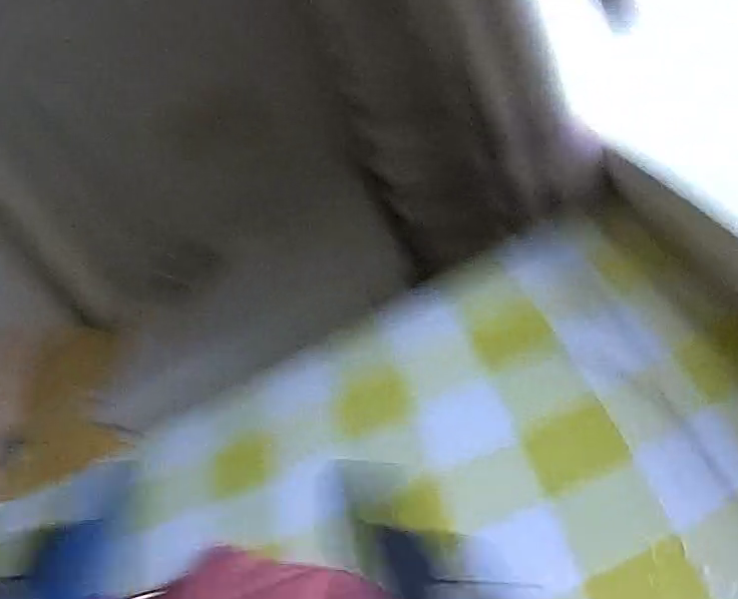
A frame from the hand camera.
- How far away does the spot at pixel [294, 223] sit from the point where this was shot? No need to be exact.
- 117 centimetres
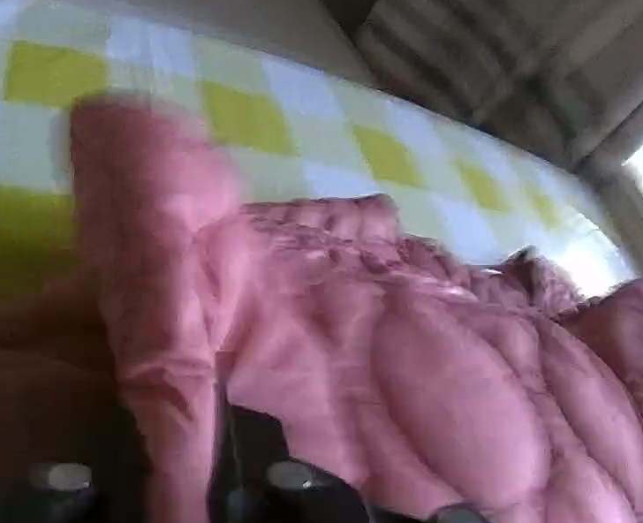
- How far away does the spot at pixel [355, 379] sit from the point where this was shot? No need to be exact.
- 17 centimetres
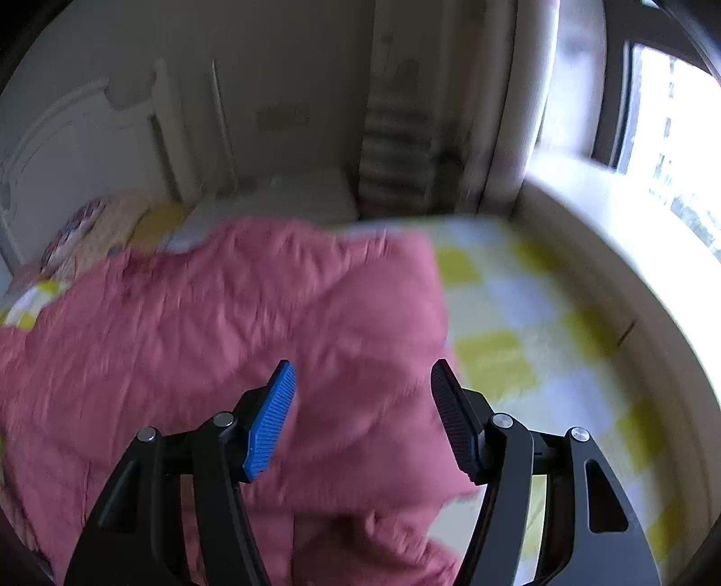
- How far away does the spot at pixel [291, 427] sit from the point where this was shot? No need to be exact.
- 13 centimetres
